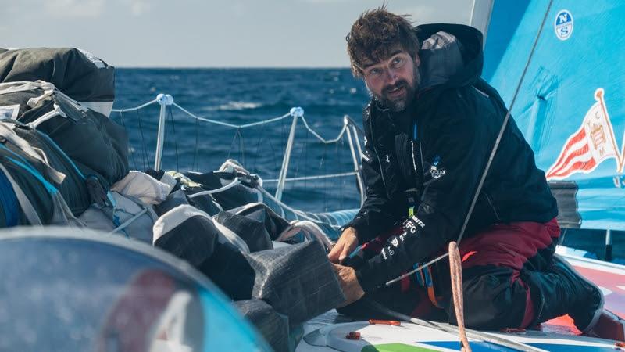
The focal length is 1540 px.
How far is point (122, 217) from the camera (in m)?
4.504
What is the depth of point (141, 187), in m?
4.699
